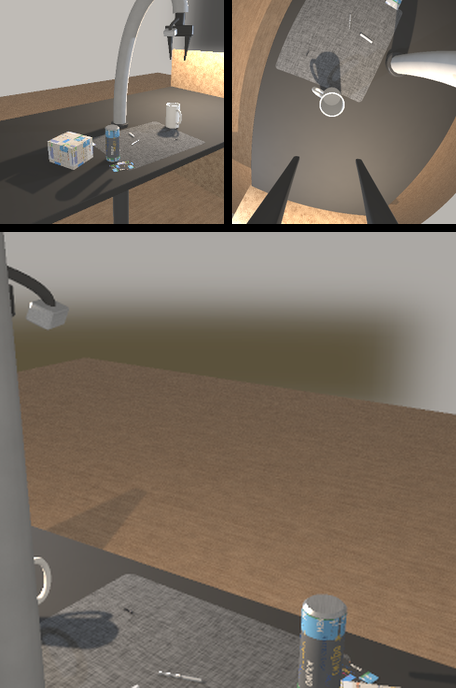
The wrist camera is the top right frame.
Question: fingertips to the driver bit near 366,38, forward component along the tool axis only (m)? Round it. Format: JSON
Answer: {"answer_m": 0.32}

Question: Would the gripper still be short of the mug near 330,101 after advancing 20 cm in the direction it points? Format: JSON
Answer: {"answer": true}

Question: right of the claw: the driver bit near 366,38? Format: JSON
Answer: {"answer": true}

